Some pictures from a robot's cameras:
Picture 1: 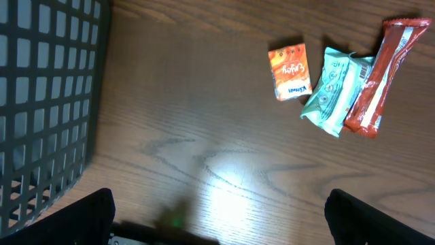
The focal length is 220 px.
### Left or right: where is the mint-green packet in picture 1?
Right

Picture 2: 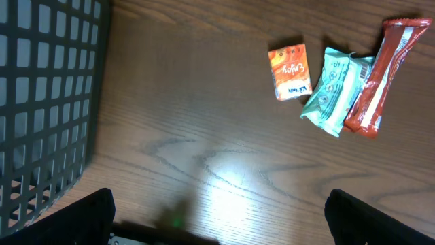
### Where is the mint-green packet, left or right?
Right

